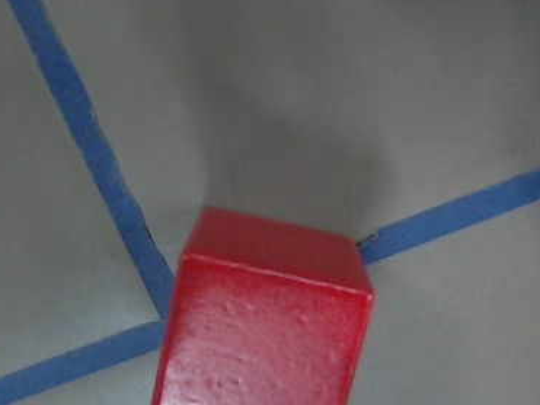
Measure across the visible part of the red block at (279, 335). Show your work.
Physical size ≈ 4.9 cm
Endpoints: (170, 312), (358, 352)
Size in the image = √((358 − 170)² + (352 − 312)²) = 192 px
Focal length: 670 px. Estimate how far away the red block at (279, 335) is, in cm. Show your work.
Depth = focal length × physical size ÷ size in the image = 670 × 4.9 ÷ 192 = 17.1 cm
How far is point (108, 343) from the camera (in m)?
0.223
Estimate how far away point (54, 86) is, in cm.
20.3
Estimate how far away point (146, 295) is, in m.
0.219
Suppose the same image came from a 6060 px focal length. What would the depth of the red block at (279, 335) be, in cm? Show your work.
Depth = focal length × physical size ÷ size in the image = 6060 × 4.9 ÷ 192 = 154.7 cm
